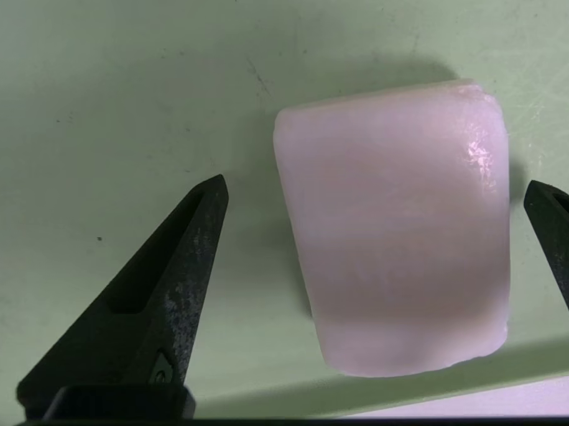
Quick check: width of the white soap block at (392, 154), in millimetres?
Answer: The real-world width of the white soap block at (392, 154) is close to 57 millimetres.
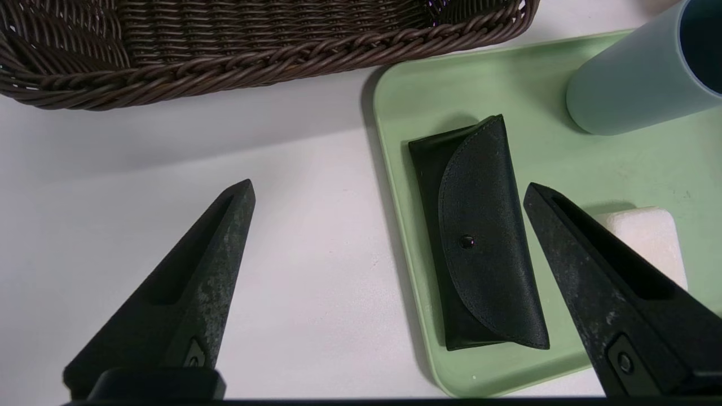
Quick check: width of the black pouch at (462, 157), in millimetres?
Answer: The real-world width of the black pouch at (462, 157) is close to 67 millimetres.
